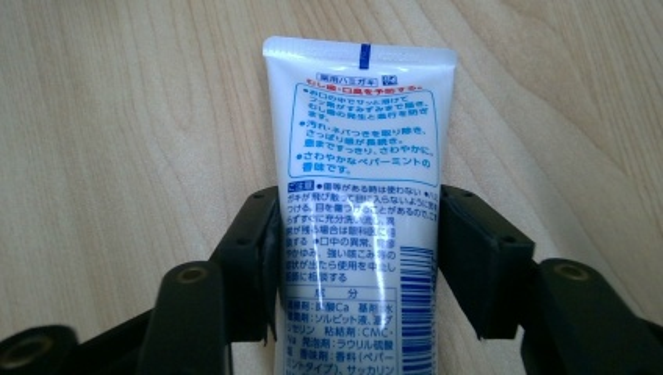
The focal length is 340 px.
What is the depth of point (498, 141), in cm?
11.5
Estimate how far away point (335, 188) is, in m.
0.079
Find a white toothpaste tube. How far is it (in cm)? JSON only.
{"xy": [360, 94], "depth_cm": 8.7}
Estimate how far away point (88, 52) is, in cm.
11.9
